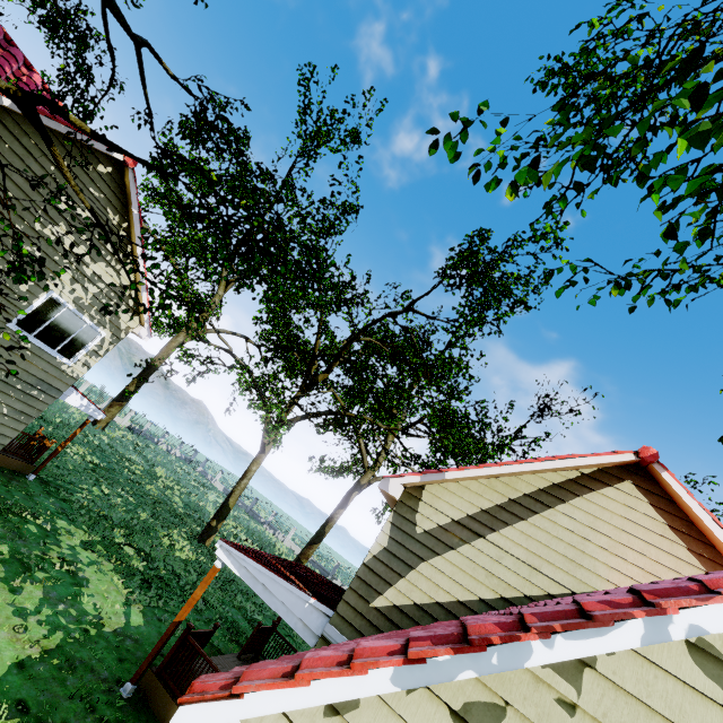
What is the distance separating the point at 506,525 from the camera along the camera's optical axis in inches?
294

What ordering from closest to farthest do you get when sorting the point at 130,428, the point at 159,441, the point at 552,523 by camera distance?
the point at 552,523 → the point at 130,428 → the point at 159,441

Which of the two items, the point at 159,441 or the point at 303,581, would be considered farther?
the point at 159,441

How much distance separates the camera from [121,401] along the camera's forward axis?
97.1 feet

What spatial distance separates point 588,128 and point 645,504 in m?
6.98

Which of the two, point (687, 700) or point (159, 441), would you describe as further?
point (159, 441)

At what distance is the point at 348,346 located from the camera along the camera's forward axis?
23.8 meters

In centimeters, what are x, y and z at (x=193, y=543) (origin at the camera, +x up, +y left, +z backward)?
(-974, 895, -1930)

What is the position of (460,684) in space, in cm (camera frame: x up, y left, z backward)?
(-233, -71, -261)

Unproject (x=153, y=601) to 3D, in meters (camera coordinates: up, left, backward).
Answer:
(-7.44, 6.46, -11.21)

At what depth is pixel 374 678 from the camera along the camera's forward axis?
8.20ft

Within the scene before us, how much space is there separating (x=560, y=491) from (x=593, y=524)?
0.77 meters

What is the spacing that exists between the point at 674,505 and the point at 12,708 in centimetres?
1197

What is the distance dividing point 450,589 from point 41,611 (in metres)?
8.82

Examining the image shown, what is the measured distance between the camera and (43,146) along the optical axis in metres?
8.98

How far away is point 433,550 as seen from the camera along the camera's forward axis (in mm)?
7516

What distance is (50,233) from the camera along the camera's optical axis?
970 centimetres

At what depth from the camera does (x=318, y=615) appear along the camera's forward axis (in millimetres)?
7332

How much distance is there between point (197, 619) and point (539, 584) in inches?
443

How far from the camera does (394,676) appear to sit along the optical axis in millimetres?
2482

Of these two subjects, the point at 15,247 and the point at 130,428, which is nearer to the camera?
the point at 15,247

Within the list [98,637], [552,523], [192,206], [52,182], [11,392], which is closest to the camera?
[192,206]

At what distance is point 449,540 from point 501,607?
1.40 meters
